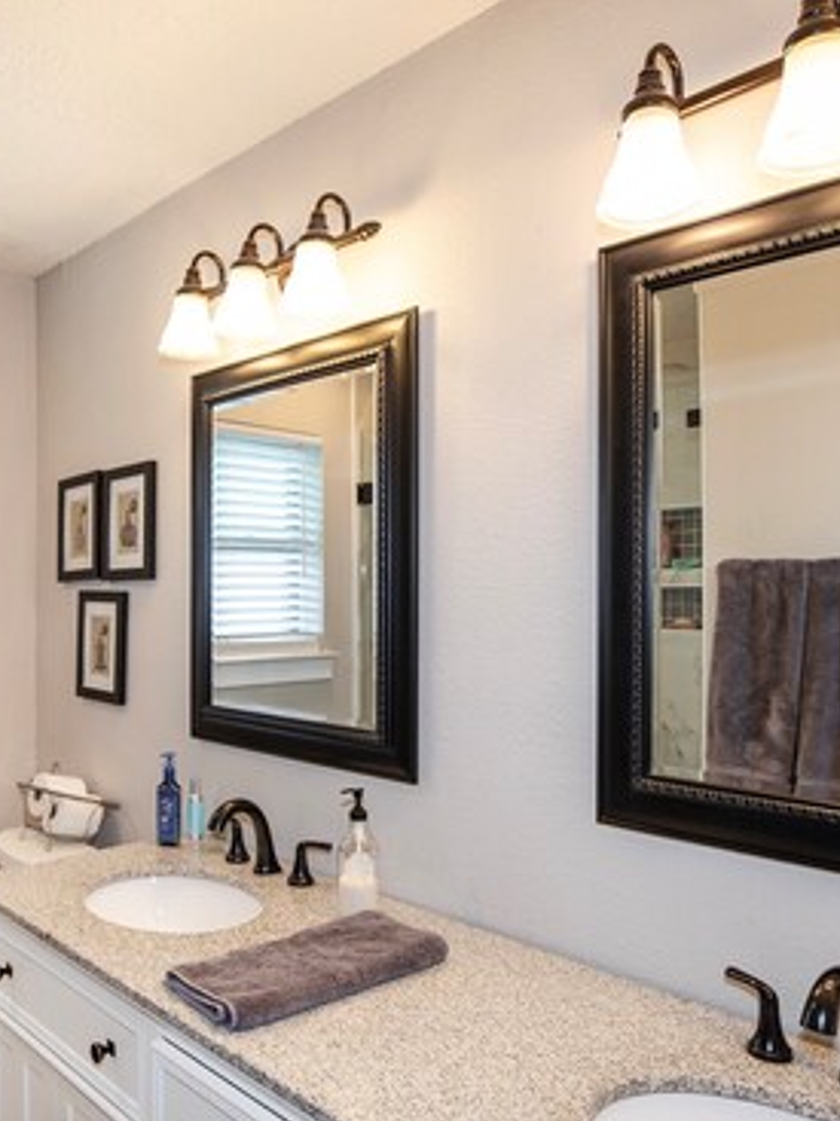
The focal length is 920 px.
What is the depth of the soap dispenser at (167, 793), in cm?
225.6
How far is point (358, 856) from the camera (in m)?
1.73
